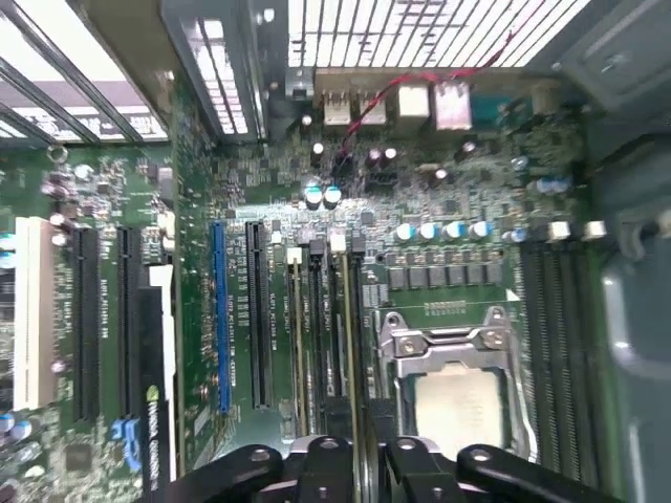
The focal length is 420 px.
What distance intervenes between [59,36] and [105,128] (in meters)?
0.070

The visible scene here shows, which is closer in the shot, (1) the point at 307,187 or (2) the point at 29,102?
(2) the point at 29,102

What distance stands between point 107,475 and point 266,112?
0.187 metres

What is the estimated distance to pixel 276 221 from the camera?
0.212m

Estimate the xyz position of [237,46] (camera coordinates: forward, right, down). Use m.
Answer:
(0.133, -0.031, -0.068)

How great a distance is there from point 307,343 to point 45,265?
12.8 cm

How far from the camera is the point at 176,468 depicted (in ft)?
0.439

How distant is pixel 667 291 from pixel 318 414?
17.6 centimetres

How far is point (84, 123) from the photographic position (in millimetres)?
185

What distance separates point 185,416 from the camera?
0.135 meters

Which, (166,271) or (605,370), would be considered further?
(605,370)

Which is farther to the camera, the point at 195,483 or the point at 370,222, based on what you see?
the point at 370,222

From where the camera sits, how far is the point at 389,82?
0.646 ft

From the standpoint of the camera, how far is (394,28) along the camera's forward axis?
16.1cm

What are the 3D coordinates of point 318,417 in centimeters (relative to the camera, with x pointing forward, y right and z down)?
(20.2, -0.8, 7.8)

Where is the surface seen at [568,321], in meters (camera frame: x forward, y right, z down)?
(0.221, 0.126, 0.034)

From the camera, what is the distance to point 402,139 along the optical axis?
223 mm

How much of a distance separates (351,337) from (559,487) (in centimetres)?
12.8

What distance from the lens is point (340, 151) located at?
0.715 feet

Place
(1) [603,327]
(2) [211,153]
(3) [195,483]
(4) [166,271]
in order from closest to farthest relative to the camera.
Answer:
(3) [195,483]
(4) [166,271]
(2) [211,153]
(1) [603,327]

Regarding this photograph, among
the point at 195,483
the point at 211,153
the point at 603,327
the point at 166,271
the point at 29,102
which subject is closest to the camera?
the point at 195,483

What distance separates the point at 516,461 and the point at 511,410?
124 mm

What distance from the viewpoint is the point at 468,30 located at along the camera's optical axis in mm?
165
